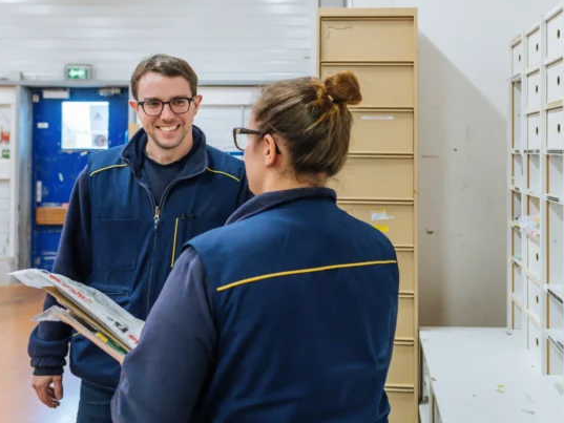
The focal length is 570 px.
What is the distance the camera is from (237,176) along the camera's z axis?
5.72 feet

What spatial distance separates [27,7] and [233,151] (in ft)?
9.59

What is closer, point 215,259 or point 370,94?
point 215,259

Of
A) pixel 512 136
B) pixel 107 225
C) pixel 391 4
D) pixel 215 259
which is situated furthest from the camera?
pixel 391 4

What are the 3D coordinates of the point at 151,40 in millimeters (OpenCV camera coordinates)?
(-1466, -1934, 6525)

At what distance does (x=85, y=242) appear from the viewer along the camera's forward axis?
178 cm

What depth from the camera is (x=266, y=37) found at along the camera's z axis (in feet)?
21.0

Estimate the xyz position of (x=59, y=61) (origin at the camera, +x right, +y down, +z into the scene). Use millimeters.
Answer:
(-2535, -1714, 6650)

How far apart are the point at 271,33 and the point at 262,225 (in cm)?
577

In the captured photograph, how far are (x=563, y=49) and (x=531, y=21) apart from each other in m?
1.58

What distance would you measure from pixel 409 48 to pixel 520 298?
5.23ft

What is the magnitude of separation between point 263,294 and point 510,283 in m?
2.79

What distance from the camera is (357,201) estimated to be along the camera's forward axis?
3.38 metres

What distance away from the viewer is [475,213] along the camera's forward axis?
12.0ft

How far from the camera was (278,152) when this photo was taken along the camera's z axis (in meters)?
1.07

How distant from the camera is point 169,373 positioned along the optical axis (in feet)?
3.10

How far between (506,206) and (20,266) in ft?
18.0

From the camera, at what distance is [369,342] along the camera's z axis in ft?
3.35

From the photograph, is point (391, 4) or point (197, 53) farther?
point (197, 53)

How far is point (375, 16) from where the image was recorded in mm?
3349

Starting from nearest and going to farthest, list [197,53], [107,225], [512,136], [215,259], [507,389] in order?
[215,259], [107,225], [507,389], [512,136], [197,53]

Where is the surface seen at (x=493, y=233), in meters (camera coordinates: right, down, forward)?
(1.38, 0.14, 3.66)
